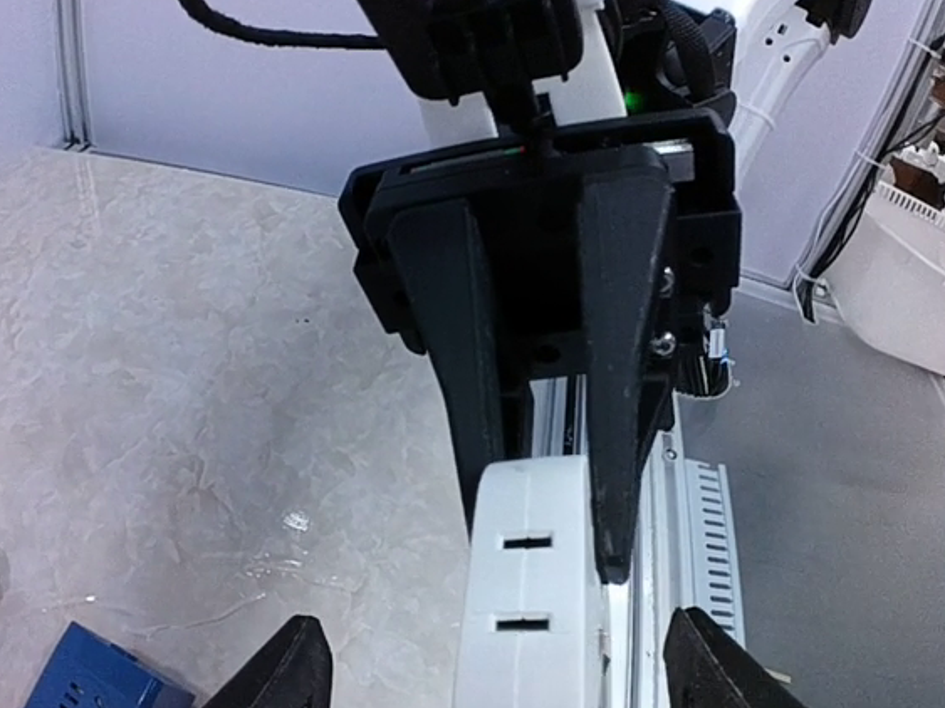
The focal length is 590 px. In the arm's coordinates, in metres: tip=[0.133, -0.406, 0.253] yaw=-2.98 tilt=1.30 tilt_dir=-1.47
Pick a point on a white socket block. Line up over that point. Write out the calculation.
White socket block: pixel (529, 650)
Where the gripper would land: (495, 641)
Gap right in the picture ≈ -0.002 m
Gap up in the picture ≈ -0.011 m
Picture right, in the arm's axes = (cos(yaw), sin(yaw)) = (cos(-2.98), sin(-2.98)) = (-0.987, -0.161)
Picture up, in the arm's axes = (-sin(yaw), cos(yaw)) = (0.161, -0.987)
Move = gap right × picture right + gap up × picture up = -0.002 × (-0.987, -0.161) + (-0.011) × (0.161, -0.987) = (0.000, 0.011) m
Target = tip + move = (0.133, -0.406) + (0.000, 0.011) = (0.133, -0.395) m
Distance to move = √(0.000² + 0.011²) = 0.011 m
Lined up before the move (within 0.02 m)? 0.011 < 0.02, so yes
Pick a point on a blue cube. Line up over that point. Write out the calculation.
Blue cube: pixel (109, 700)
Where the gripper would land: (495, 641)
Gap right in the picture ≈ -0.140 m
Gap up in the picture ≈ 0.007 m (as if seen from straight overhead; perspective puts the point's pixel below the landing spot)
Picture right, in the arm's axes = (cos(yaw), sin(yaw)) = (cos(-2.98), sin(-2.98)) = (-0.987, -0.161)
Picture up, in the arm's axes = (-sin(yaw), cos(yaw)) = (0.161, -0.987)
Move = gap right × picture right + gap up × picture up = -0.140 × (-0.987, -0.161) + 0.007 × (0.161, -0.987) = (0.139, 0.016) m
Target = tip + move = (0.133, -0.406) + (0.139, 0.016) = (0.272, -0.390) m
Distance to move = √(0.139² + 0.016²) = 0.140 m
Lined up before the move (within 0.02 m)? 0.140 ≥ 0.02, so no
